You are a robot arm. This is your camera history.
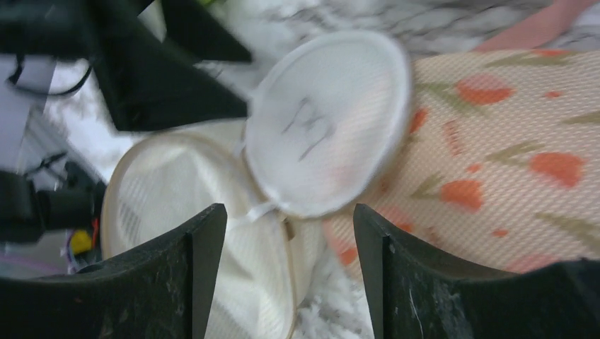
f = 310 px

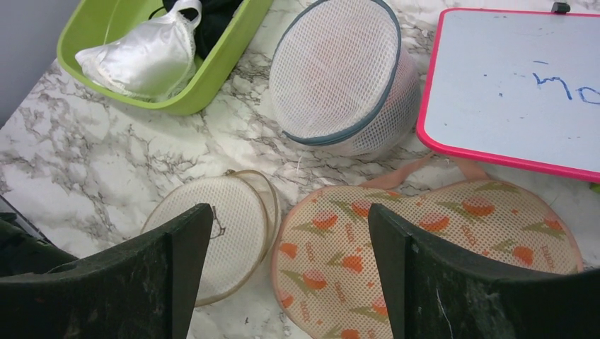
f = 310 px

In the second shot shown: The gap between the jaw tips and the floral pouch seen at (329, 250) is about 21.1 cm.
